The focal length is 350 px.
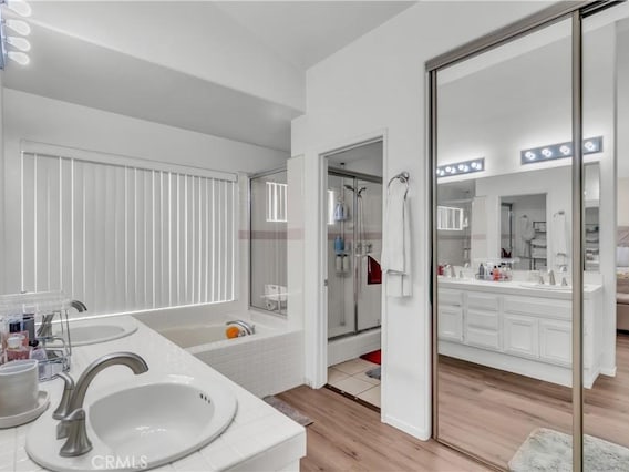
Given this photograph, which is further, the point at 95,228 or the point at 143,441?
the point at 95,228

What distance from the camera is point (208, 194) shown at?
11.9 feet

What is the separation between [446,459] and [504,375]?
23.3 inches

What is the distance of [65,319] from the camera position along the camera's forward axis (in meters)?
1.76

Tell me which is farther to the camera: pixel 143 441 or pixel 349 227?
pixel 349 227

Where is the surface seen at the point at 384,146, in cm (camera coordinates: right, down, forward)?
(49, -62, 242)

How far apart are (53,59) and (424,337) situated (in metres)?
2.85

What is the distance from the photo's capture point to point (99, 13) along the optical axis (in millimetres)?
2054

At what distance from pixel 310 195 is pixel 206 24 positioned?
1454 mm

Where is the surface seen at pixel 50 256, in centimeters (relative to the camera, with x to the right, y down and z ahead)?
(-202, 16, 274)

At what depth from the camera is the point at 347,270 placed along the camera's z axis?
3934 mm

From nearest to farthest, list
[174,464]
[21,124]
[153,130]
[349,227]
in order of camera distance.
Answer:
[174,464], [21,124], [153,130], [349,227]

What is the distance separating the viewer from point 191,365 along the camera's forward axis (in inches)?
56.1

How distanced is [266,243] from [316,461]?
2184 millimetres

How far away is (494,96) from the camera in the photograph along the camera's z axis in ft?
6.54

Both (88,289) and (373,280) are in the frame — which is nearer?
(88,289)

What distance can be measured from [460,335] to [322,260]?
125cm

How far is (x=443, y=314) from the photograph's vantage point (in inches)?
87.5

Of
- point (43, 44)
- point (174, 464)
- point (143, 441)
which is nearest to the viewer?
point (174, 464)

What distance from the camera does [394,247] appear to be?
7.38ft

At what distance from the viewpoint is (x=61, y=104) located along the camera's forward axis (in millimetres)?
2758

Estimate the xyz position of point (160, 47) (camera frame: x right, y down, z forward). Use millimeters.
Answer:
(-984, -1206, 2266)

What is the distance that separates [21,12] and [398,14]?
6.71 feet
